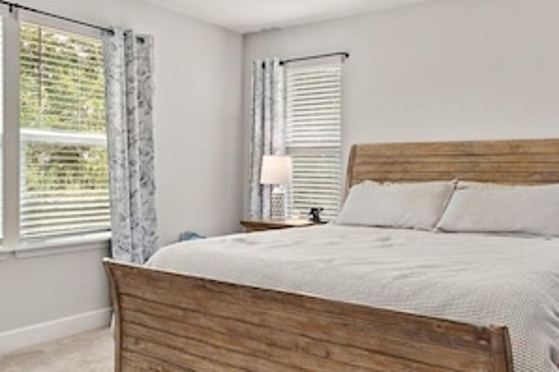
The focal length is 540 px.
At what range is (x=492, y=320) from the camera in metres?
1.60

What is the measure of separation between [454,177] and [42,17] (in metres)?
3.12

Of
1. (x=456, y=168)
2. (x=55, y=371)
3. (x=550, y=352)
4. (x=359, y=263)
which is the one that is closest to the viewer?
(x=550, y=352)

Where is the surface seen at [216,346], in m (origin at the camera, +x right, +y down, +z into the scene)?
(-0.25, 0.68, 2.35)

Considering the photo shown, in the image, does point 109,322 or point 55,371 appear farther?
point 109,322

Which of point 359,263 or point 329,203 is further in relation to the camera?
point 329,203

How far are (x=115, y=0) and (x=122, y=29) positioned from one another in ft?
0.80

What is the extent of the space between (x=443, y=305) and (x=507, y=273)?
0.35 meters

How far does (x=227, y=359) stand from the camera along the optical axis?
90.7 inches

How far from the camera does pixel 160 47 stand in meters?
4.68

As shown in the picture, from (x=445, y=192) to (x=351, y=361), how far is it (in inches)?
81.5

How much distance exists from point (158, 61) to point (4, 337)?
7.69 ft

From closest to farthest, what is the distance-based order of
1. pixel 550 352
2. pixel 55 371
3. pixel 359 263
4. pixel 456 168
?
pixel 550 352 → pixel 359 263 → pixel 55 371 → pixel 456 168

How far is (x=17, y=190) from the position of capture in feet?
12.6

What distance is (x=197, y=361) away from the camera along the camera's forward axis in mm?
2424

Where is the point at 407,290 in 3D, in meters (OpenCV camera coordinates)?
(0.45, 0.36, 1.81)

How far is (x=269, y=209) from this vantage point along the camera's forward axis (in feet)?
16.5

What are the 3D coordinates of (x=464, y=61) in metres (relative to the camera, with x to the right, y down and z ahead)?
(1.44, -0.97, 4.00)

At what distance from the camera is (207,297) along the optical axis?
7.72 ft

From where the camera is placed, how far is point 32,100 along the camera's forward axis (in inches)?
154

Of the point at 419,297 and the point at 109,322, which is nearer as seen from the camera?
the point at 419,297

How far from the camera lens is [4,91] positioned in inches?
148

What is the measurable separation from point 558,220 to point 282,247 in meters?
1.68
